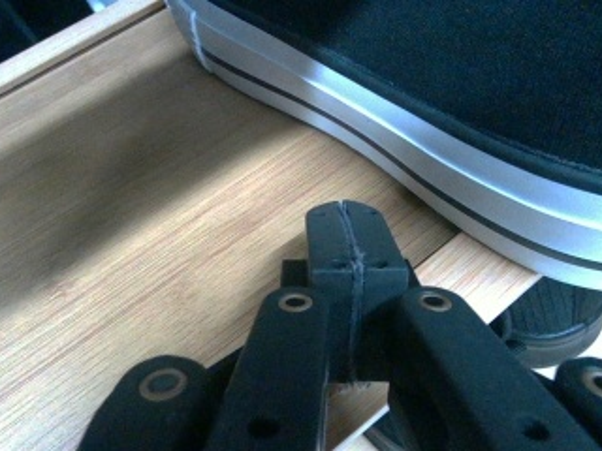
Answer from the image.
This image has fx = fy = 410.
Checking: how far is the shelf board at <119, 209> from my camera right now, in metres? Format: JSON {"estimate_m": 0.140}
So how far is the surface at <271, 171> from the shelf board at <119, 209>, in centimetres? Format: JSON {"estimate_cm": 5.4}
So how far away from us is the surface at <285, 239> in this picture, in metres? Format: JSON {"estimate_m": 0.121}
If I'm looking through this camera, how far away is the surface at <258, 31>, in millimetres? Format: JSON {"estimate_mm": 133}
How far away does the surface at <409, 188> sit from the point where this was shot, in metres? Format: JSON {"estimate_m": 0.124}
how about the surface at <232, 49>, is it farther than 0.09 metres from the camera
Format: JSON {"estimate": true}
